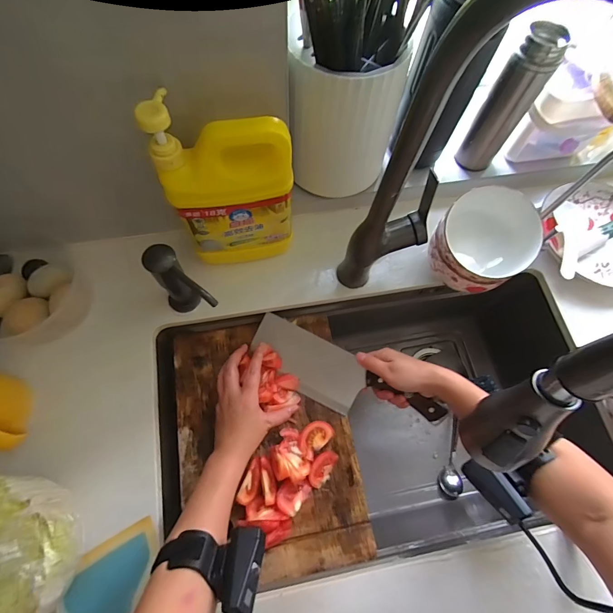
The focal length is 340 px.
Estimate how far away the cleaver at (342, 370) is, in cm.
51.1
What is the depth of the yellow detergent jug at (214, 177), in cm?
41.6
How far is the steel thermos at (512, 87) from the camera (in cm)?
49.3
